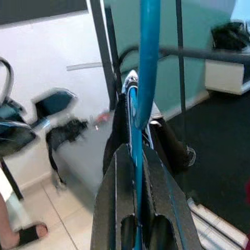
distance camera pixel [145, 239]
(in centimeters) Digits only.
7.1
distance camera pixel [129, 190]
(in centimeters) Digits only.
7.1
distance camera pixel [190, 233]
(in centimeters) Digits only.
6.3
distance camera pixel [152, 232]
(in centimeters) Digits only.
6.7
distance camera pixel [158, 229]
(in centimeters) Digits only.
6.7
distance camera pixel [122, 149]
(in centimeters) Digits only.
8.9
